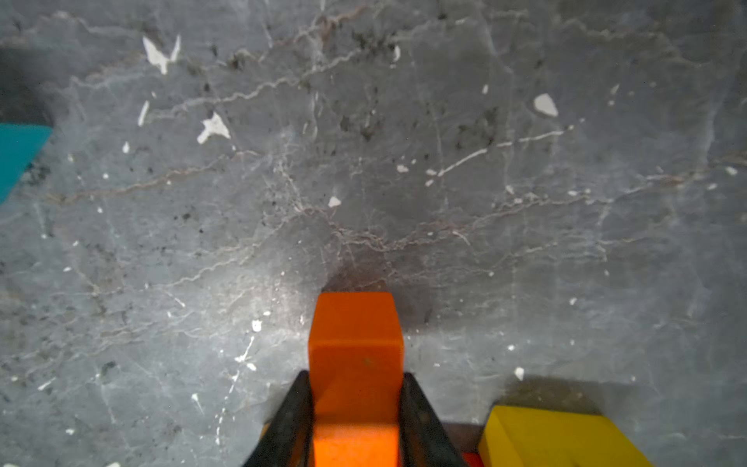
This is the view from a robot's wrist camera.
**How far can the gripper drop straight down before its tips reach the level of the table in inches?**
0.7 in

